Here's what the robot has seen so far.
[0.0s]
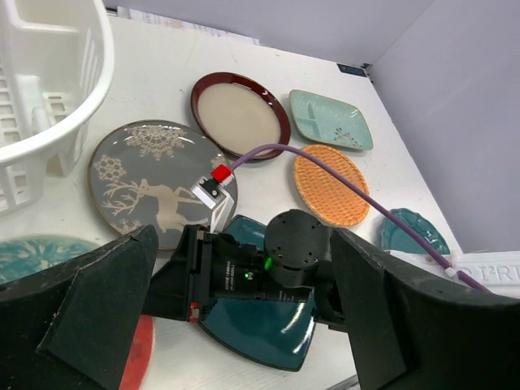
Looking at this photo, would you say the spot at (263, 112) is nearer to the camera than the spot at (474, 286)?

no

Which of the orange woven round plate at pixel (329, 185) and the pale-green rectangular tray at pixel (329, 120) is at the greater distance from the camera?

the pale-green rectangular tray

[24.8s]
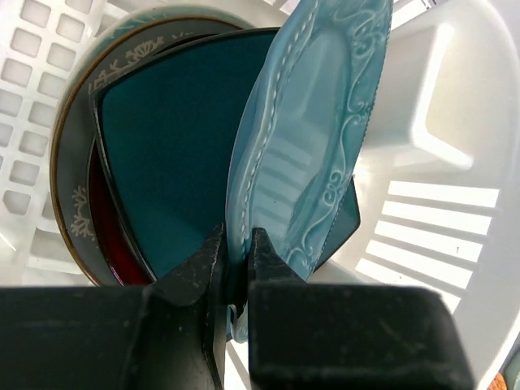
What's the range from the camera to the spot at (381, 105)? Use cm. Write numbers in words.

twenty-six centimetres

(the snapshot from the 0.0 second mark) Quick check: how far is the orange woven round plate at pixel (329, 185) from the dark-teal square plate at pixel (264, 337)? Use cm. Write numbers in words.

thirty-two centimetres

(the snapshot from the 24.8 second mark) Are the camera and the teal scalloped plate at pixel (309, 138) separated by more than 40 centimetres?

no

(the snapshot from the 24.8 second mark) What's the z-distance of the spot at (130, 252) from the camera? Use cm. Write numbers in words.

eighteen centimetres

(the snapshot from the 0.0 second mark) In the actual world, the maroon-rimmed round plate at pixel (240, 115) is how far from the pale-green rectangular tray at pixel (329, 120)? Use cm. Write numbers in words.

twenty-three centimetres

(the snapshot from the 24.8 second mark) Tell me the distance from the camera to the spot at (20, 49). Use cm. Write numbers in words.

twenty-two centimetres

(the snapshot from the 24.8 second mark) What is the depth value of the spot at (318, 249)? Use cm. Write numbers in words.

seventeen centimetres

